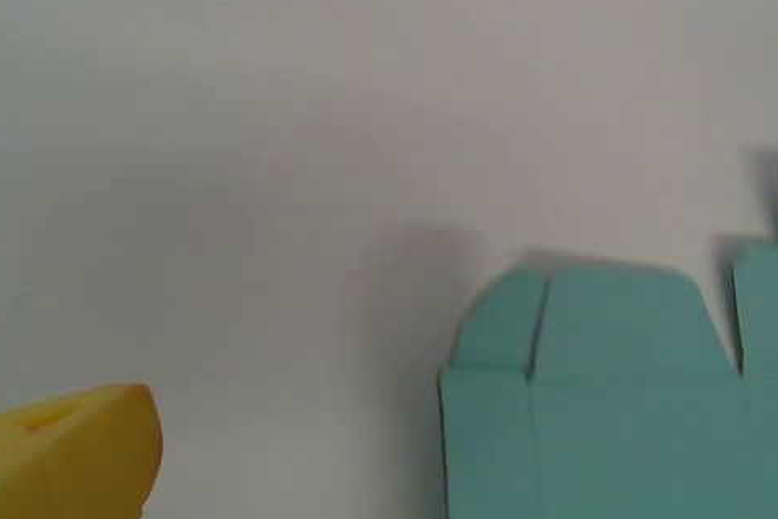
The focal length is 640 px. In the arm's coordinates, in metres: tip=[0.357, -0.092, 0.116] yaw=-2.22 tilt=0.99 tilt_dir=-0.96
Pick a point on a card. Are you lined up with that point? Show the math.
Card: at (640, 439)
Going straight down, the gripper lands at: (324, 454)
Gap right in the image ≈ 0.108 m
Gap up in the image ≈ 0.008 m
Image right, in the arm's axes = (cos(yaw), sin(yaw)) = (cos(-2.22), sin(-2.22)) = (-0.605, -0.797)
Image up, in the arm's axes = (-sin(yaw), cos(yaw)) = (0.797, -0.605)
Move = gap right · image right + gap up · image up = 0.108 · (-0.605, -0.797) + 0.008 · (0.797, -0.605) = (-0.059, -0.091) m
New position = tip + move = (0.357, -0.092) + (-0.059, -0.091) = (0.298, -0.183) m
Length of the move = √((-0.059)² + (-0.091)²) = 0.108 m
Lined up (within 0.02 m)? 0.108 ≥ 0.02, so no
